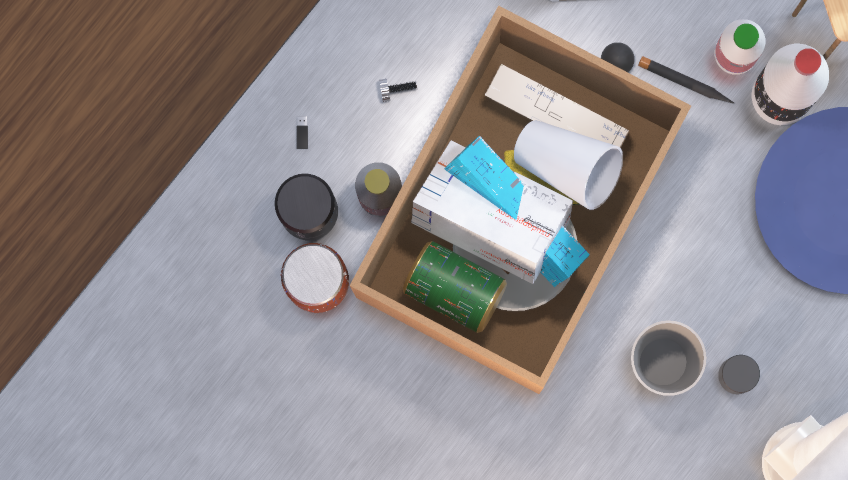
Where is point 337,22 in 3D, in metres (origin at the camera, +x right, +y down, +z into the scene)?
(-0.110, -0.276, 3.834)

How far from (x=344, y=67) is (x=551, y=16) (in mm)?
271

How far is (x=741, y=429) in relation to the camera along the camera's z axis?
378.3cm

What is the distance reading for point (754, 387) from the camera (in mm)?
3787

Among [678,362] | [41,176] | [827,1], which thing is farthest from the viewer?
[41,176]

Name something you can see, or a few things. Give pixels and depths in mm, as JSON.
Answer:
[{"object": "bottle", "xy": [790, 84], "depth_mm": 3593}, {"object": "cup", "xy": [668, 358], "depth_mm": 3788}]

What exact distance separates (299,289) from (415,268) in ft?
0.48

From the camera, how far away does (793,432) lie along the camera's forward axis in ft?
12.02

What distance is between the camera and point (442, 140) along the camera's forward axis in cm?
371.9

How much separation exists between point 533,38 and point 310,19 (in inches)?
13.10

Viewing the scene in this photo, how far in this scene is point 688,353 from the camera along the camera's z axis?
376.7 centimetres

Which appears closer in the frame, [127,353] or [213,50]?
[127,353]

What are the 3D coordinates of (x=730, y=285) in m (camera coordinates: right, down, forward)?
(0.386, 0.057, 3.799)

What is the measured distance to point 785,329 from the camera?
12.444 feet

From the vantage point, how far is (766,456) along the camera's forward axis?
12.060ft

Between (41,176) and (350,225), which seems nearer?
(350,225)

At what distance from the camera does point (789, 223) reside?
379.6cm

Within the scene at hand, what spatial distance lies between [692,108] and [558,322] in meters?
0.32
